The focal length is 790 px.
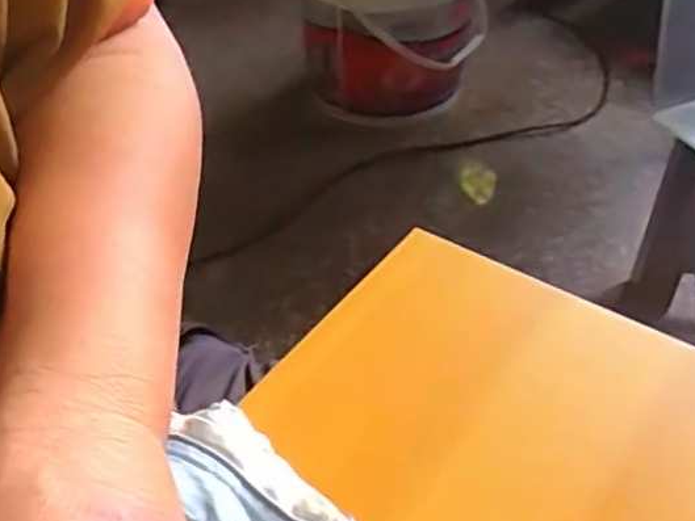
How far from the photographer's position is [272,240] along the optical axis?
1228 mm

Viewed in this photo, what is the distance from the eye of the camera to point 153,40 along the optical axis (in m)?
0.278

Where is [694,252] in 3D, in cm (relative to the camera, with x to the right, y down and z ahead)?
(36.9, -0.9, 91.6)

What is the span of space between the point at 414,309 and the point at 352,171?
965mm

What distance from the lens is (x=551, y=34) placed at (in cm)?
166.3

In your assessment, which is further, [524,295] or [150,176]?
[524,295]

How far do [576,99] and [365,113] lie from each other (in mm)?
367

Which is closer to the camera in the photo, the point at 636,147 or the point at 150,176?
the point at 150,176

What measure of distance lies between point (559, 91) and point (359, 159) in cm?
41.8

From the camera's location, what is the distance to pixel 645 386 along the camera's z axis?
1.000 feet

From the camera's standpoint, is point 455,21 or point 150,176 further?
point 455,21

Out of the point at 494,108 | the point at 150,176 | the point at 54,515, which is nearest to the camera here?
the point at 54,515

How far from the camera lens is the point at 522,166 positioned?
1291 millimetres

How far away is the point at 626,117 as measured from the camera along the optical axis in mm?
1378

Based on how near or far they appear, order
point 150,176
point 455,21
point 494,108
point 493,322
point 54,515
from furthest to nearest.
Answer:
point 494,108
point 455,21
point 493,322
point 150,176
point 54,515

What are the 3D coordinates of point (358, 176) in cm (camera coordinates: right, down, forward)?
(1.3, -13.4, 126.3)

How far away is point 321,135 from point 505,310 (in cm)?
110.7

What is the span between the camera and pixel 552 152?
135.7 cm

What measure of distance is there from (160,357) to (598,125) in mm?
1299

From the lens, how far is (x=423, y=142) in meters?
1.351

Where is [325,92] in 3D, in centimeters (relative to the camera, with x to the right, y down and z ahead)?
(-4.4, -30.8, 144.9)

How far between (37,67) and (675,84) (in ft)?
1.944

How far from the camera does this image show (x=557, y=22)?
5.457 ft
